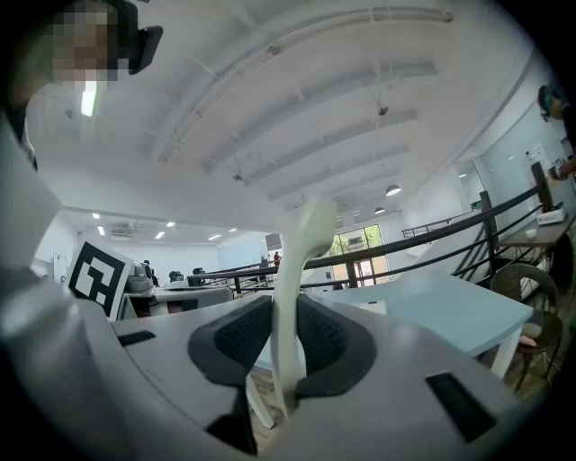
Input: Find the depth of the spot at (360, 257). (Unit: cm)
Output: It's about 105cm away.
Input: How far into the scene is the spot at (239, 275), counting from the camera (cm)?
Output: It's roughly 170cm from the lens.
Input: How distant is the spot at (337, 135) from the spot at (239, 275) (cm)?
Output: Looks like 402cm.
